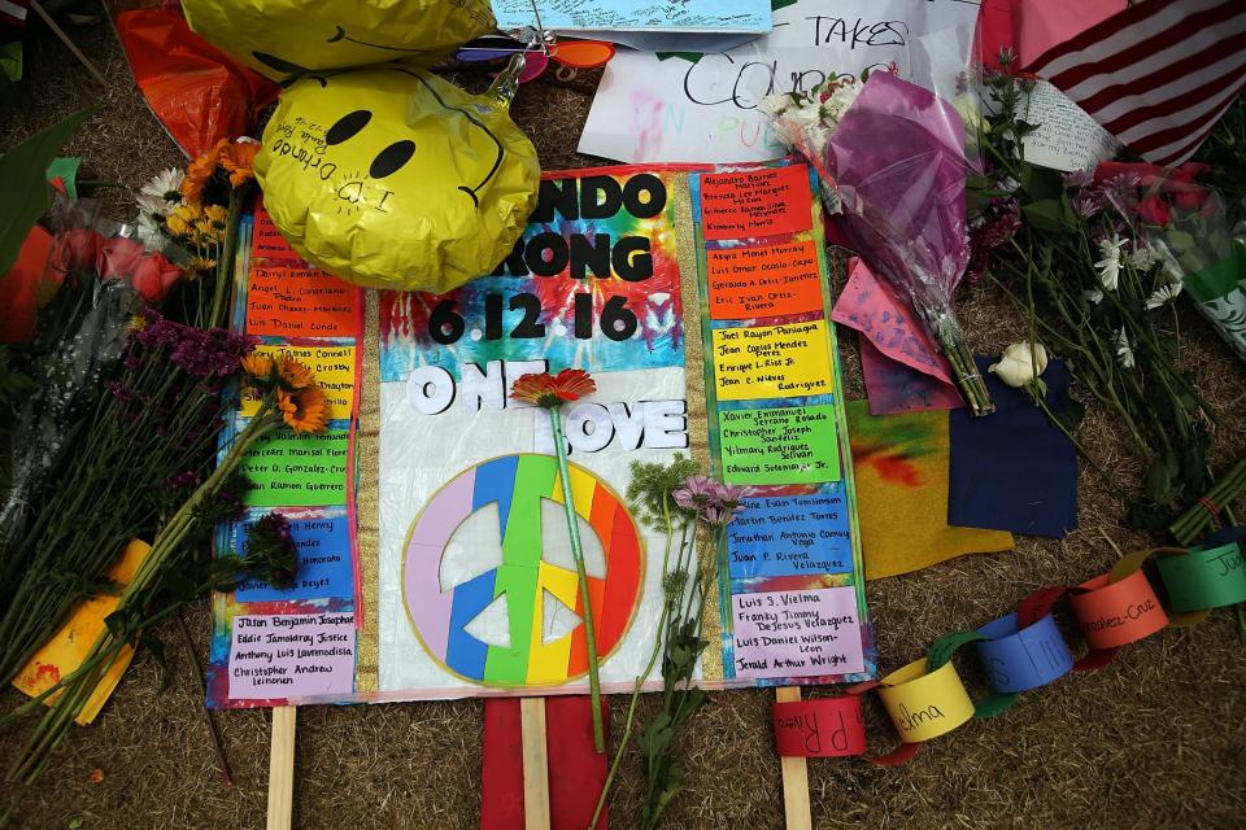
Operator: I'd like to know the distance between the rainbow painted sign seen at (519, 573) and the bouquet wrapped in plastic seen at (896, 192). (Unit: centimeters)
Robot: 60.3
Operator: Please determine how far apart the yellow balloon seen at (397, 178) and the blue paper card seen at (792, 536) are. (Unit: centimeters)
Robot: 57.6
Operator: how far away is the green flower stem seen at (580, 575) from the camera in this shot
(Unit: centimeters)
Robot: 108.6
